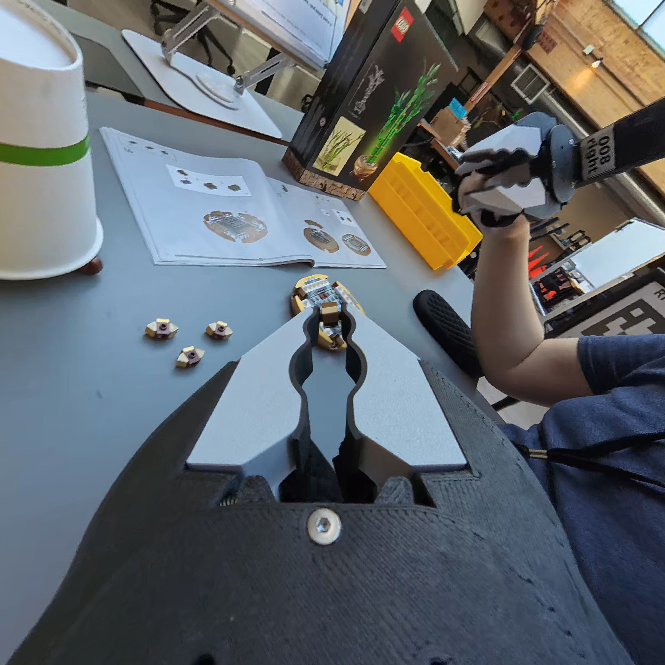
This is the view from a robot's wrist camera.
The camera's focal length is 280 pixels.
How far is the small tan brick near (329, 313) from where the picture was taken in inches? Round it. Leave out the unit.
5
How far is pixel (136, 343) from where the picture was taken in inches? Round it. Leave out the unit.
8
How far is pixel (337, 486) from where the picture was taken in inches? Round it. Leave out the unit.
8
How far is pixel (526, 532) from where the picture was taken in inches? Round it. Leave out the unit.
2
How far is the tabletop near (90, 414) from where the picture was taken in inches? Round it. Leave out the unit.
6
